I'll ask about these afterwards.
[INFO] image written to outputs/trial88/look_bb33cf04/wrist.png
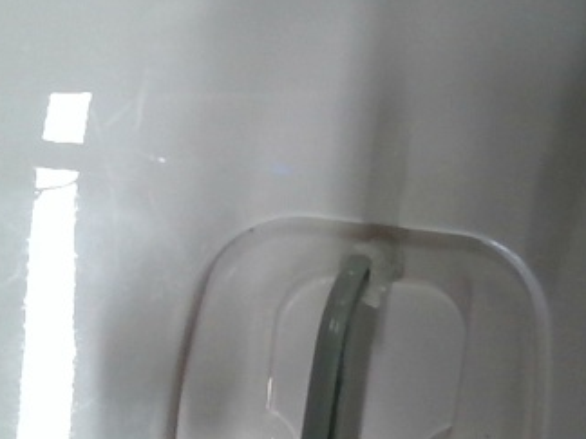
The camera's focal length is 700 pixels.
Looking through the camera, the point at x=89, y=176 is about 0.184 m away.
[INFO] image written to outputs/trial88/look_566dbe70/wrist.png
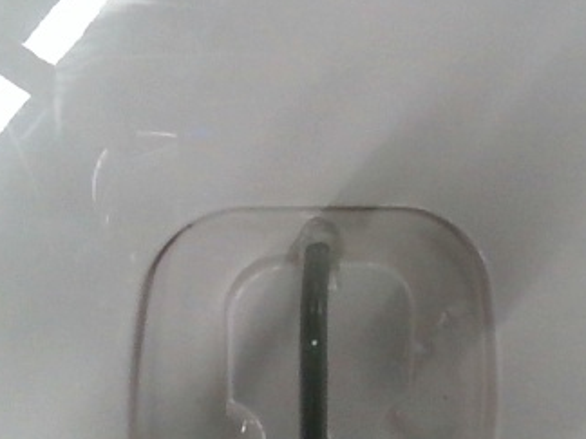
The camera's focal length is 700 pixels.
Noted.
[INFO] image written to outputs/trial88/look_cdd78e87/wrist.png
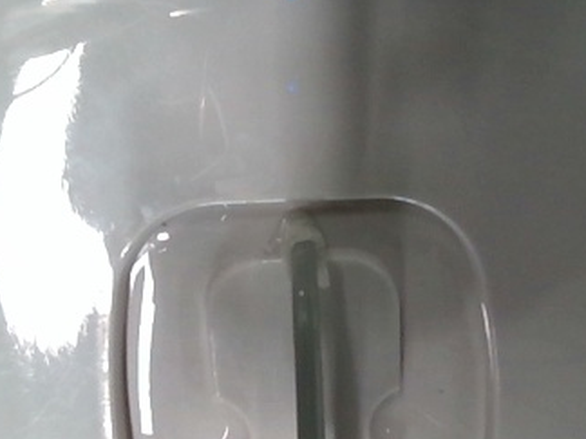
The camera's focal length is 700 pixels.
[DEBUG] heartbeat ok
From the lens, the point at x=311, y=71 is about 0.198 m away.
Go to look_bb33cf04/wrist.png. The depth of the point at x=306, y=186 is 0.185 m.
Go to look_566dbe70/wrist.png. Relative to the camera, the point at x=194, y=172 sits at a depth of 0.184 m.
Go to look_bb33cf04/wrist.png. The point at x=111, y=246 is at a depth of 0.186 m.
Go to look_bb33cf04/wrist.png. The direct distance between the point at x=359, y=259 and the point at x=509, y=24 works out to 0.074 m.
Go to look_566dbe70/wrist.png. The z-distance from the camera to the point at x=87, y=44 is 0.173 m.
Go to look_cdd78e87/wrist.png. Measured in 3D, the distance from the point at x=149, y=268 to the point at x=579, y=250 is 0.133 m.
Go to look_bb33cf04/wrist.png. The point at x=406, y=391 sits 0.192 m from the camera.
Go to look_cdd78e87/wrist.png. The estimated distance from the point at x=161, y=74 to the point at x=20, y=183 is 0.052 m.
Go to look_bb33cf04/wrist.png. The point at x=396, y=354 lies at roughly 0.190 m from the camera.
